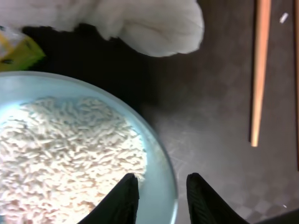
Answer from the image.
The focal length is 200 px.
When you look at this photo, can you tell me which of the two, the paper wad at (x=145, y=25) or the chopsticks at (x=258, y=74), is positioned farther away from the camera that took it? That would be the chopsticks.
The light blue bowl at (x=59, y=84) to the white rice at (x=66, y=162), how far in centimeters? No need to be exact. Estimated: 5 cm.
From the camera, how far is the spot at (x=9, y=148) in centimeters? No need to be exact. I'd estimate 12 cm.
Tell me whether the white rice at (x=66, y=162) is closer to the camera than the spot at (x=298, y=180). yep
What's the 3D distance the chopsticks at (x=258, y=74) to the spot at (x=9, y=148) in centimeters? No need to be exact. Roughly 16 cm in a straight line.
Please determine how far apart the paper wad at (x=145, y=25) and the spot at (x=217, y=112) are. [centimeters] No need to be exact. 7 cm
